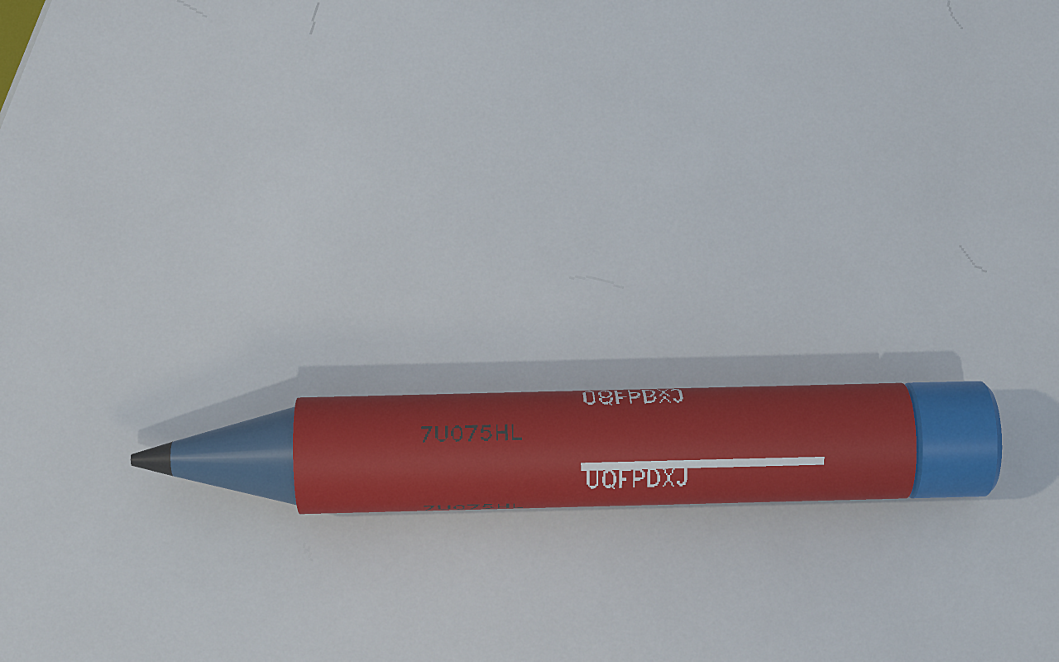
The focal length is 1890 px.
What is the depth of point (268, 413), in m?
0.312
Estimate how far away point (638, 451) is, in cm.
29.1
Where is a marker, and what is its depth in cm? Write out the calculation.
Position in the image: (604, 448)
Endpoints: (131, 459), (1001, 438)
Apparent span = sqrt((1001 - 131)^2 + (459 - 438)^2) = 870 px
Real span ≈ 13.6 cm
Distance = focal length * real span / apparent span = 1890 * 13.6 / 870 = 29.5 cm
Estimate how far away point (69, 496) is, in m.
0.306
